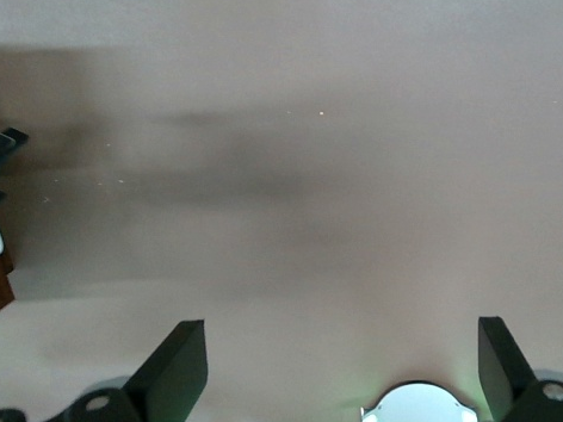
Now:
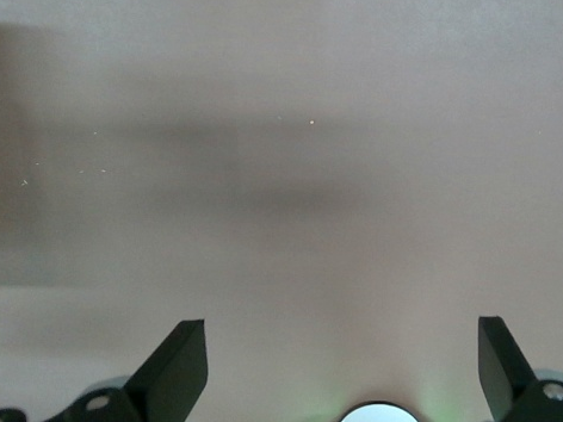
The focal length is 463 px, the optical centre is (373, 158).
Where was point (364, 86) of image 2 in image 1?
[371, 71]
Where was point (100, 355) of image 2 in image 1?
[140, 358]
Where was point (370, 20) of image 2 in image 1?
[371, 3]
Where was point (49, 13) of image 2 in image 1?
[49, 29]
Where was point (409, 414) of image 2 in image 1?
[445, 390]
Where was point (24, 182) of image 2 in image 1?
[46, 199]
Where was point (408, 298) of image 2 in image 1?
[435, 278]
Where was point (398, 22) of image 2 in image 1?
[400, 1]
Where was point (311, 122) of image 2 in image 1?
[321, 112]
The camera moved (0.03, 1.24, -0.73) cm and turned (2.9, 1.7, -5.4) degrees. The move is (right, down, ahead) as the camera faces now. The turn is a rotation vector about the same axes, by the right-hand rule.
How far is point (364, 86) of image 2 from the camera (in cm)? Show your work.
Same point in image 1: (371, 71)
Lens distortion: small
Without the rotation = (371, 71) rotated by (-2.9, -1.7, 5.4) degrees = (364, 95)
Shift in y = 95 − 86 = 9 px, too small to triangulate
Estimated depth ≈ 62.7 cm
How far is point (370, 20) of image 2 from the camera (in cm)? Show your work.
Same point in image 1: (371, 3)
Lens distortion: small
Without the rotation = (371, 3) rotated by (-2.9, -1.7, 5.4) degrees = (371, 28)
Shift in y = 28 − 20 = 8 px, too small to triangulate
Estimated depth ≈ 60.6 cm
